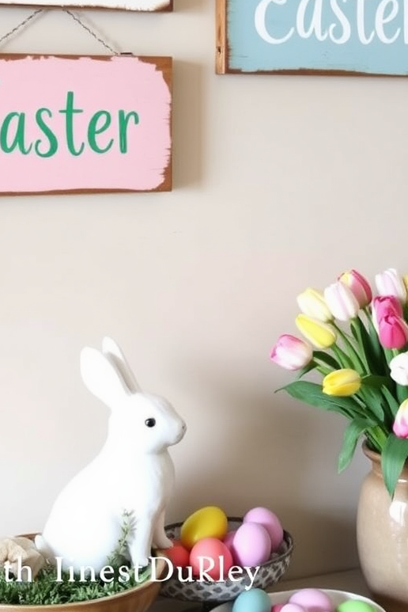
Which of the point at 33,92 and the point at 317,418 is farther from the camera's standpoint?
the point at 317,418

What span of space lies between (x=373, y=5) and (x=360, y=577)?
2.64ft

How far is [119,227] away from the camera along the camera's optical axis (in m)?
1.47

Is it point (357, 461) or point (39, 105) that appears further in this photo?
point (357, 461)

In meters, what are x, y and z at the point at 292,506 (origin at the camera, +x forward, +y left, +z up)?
(1.64, -0.13, -0.28)

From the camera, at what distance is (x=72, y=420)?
4.85ft

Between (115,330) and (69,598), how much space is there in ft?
1.21

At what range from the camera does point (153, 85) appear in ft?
4.72

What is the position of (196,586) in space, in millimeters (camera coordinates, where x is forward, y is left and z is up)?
(1391, 9, -333)

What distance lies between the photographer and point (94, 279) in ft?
4.82

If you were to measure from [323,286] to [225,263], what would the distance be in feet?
0.52

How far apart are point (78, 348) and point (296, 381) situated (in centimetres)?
31

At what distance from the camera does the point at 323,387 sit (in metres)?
1.44

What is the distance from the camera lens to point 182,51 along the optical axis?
148 centimetres

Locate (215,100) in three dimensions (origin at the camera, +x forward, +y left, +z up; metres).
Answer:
(1.51, -0.02, 0.27)

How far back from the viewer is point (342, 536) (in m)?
1.68

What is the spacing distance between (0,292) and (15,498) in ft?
0.86

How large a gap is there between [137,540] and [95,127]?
50 cm

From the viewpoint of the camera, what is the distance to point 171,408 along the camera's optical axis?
1347 millimetres

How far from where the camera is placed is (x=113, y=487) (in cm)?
132
